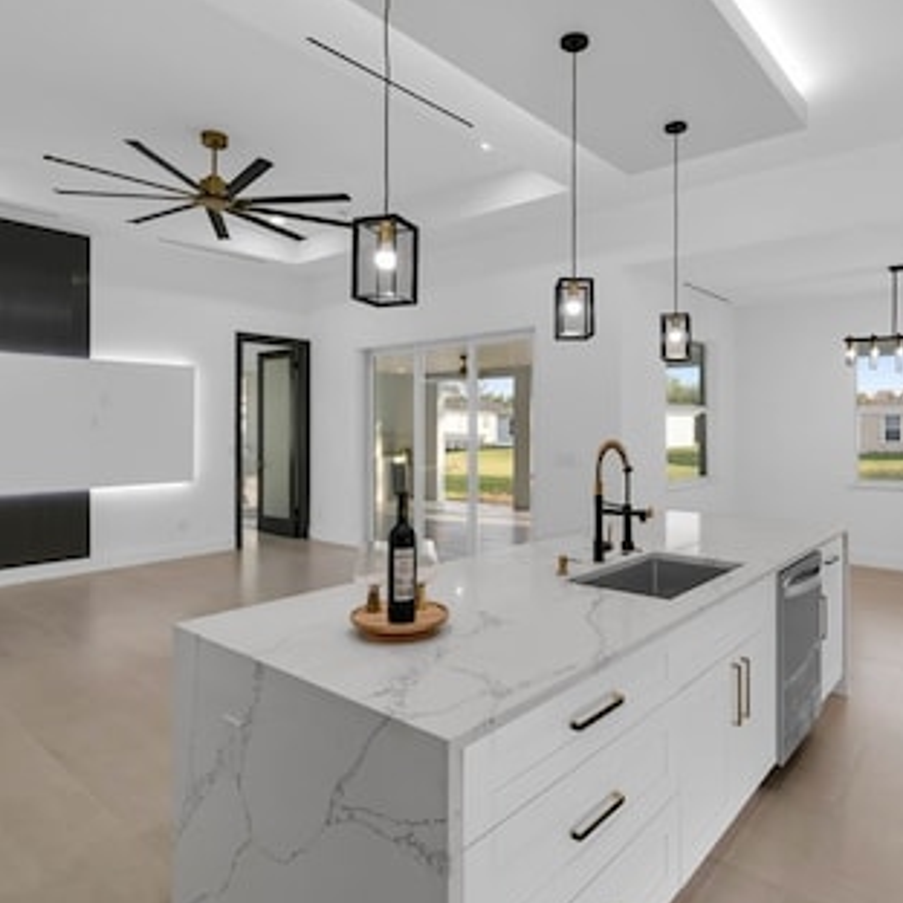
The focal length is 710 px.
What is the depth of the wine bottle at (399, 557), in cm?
172.3
